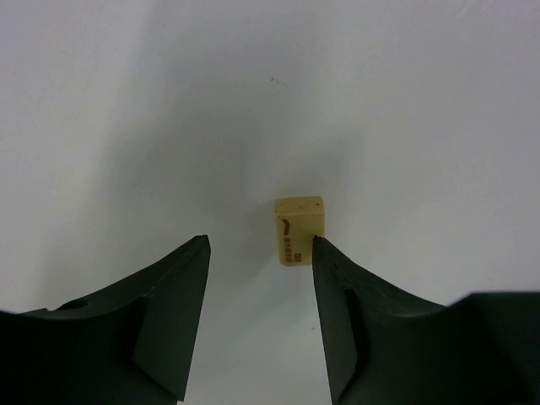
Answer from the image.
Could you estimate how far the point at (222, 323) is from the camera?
0.211 m.
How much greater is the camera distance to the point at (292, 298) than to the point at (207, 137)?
0.059 m.
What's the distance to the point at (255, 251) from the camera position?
0.173 m.
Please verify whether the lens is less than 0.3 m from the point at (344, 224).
Yes.
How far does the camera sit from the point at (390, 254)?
0.174 m.
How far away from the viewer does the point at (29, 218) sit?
0.161 m.
